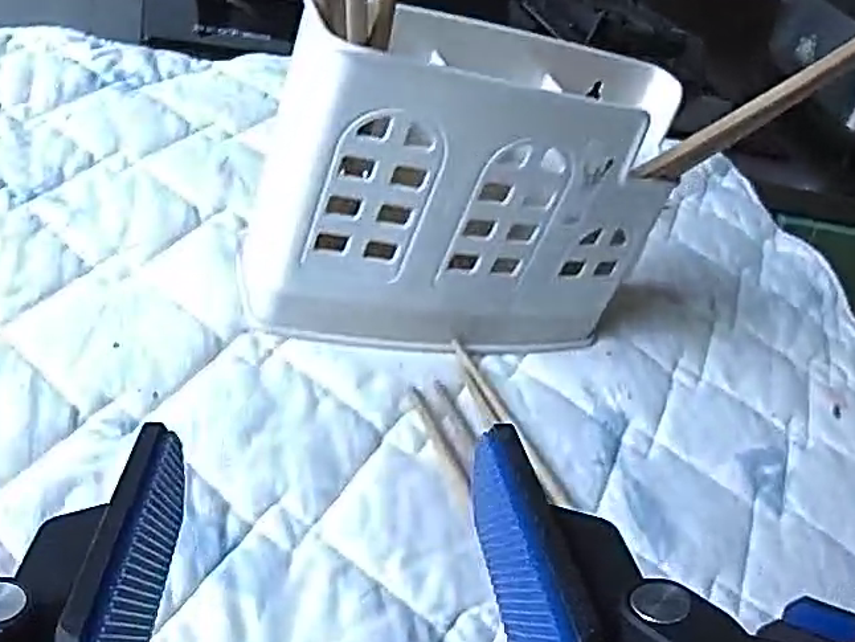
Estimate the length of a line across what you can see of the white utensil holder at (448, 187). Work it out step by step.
Real span ≈ 15.3 cm
Edge pixels: (429, 345), (500, 26)
Span in the image = √((500 - 429)² + (345 - 26)²) = 327 px
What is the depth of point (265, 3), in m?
0.78
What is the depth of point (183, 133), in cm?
49.9
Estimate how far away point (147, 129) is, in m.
0.49
